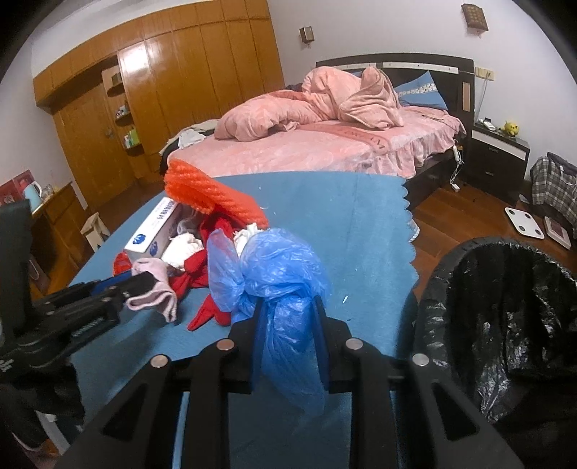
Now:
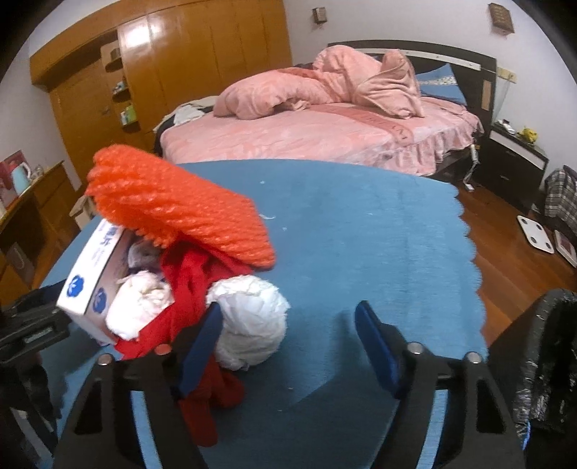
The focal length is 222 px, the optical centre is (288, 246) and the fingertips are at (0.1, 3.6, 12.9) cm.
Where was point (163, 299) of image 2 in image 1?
[199, 246]
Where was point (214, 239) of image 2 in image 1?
[235, 209]
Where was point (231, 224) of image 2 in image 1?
[244, 203]
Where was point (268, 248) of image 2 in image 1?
[264, 218]
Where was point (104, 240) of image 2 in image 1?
[159, 216]
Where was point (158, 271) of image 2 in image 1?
[195, 234]
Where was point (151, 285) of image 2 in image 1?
[192, 239]
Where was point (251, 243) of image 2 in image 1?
[255, 213]
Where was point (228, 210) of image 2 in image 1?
[241, 198]
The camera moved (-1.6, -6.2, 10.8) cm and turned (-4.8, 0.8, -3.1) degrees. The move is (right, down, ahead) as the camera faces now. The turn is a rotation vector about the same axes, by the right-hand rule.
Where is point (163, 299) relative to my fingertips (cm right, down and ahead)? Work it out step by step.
In image 1: (199, 246)
Lens distortion: too large to triangulate
Depth by eye ≈ 12.9 cm
Right of the camera ≈ -8.4 cm
Down from the camera ≈ 3.5 cm
From the fingertips = (right, down, depth) − fingertips = (-8.4, 3.5, 12.9) − (0.1, 3.6, 12.9) = (-8.5, -0.1, 0.0) cm
Would the fingertips close on that exact spot? no
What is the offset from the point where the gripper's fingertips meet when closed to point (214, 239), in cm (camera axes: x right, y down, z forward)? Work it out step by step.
In image 1: (235, 209)
Lens distortion: small
Without the rotation = (235, 209) rotated by (4.8, -0.8, 3.1) degrees = (233, 186)
Parallax in y = 186 − 239 = -53 px
Pixels from centre = 186 − 246 = -60 px
Depth = (focal length × move down − pixels from centre × move ahead) / parallax = (222 × (-6.2) − (-60) × 10.8) / (-53) = (-1376.4 − (-648)) / (-53) = -728.4 / (-53) = 13.7 cm
Right of the camera ≈ -4.8 cm
Down from the camera ≈ -0.4 cm
From the fingertips = (right, down, depth) − fingertips = (-4.8, -0.4, 13.7) − (0.1, 3.6, 12.9) = (-4.9, -4.0, 0.8) cm
Would the fingertips close on that exact spot? no
